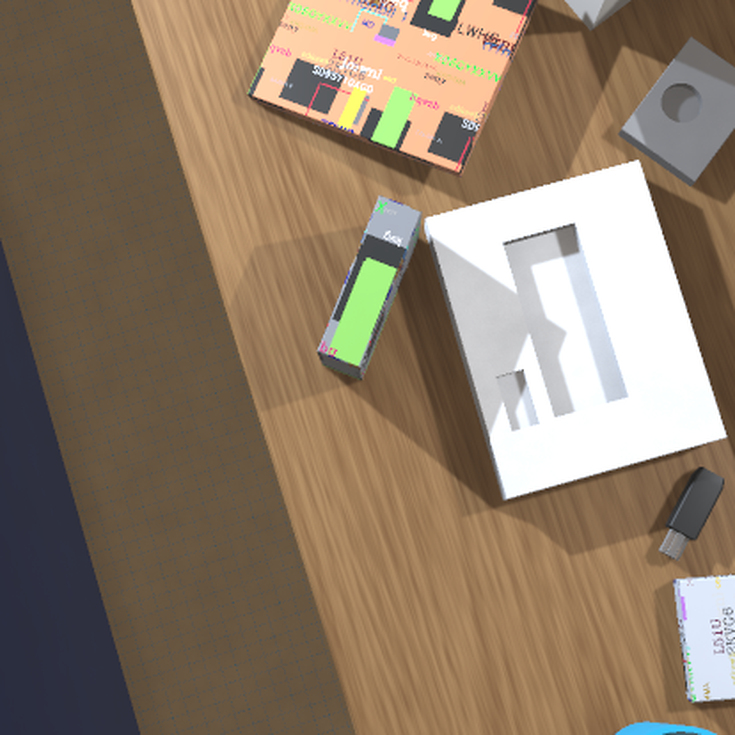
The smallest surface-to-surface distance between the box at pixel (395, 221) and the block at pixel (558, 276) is 0.5cm.
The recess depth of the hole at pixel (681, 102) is 0.7cm.
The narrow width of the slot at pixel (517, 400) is 1.7cm.
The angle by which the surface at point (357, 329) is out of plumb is 90 deg.
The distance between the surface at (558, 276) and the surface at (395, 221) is 11.7cm.
